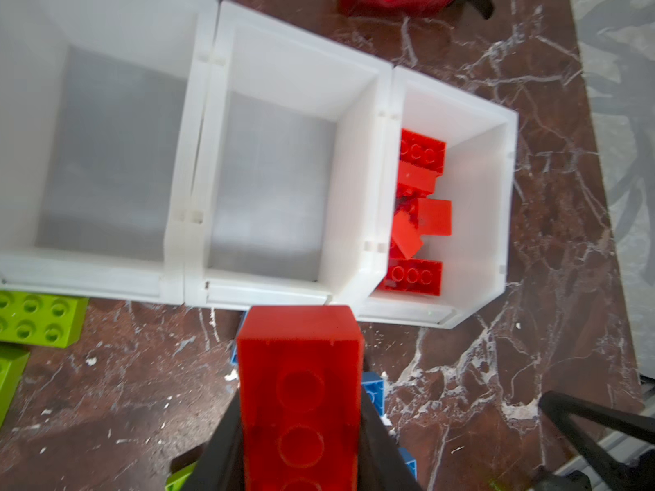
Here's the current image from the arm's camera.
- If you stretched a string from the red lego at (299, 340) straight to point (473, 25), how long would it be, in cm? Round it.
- 42 cm
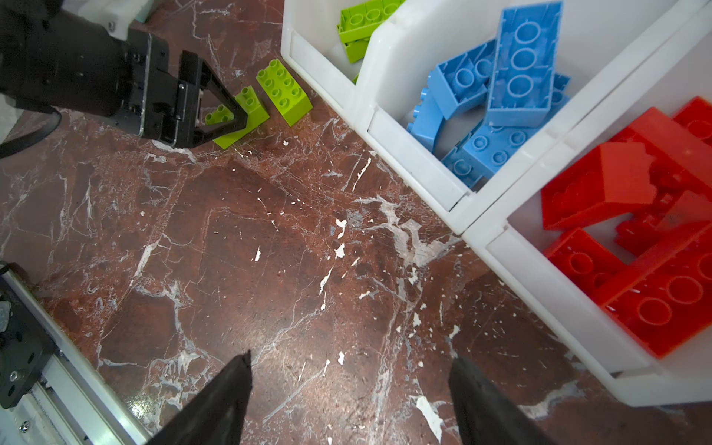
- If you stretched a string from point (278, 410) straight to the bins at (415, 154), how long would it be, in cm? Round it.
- 22 cm
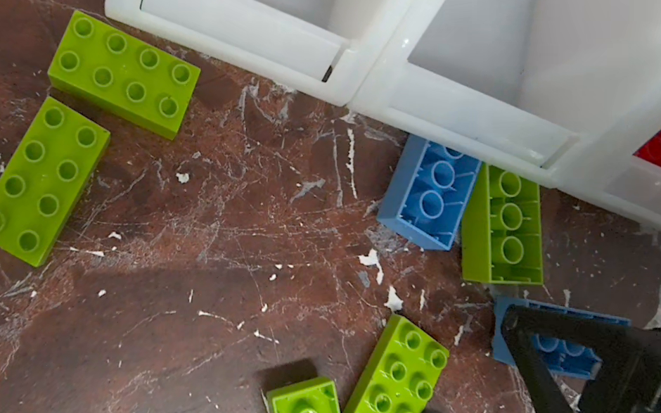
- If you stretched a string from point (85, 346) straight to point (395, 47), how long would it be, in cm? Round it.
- 19 cm
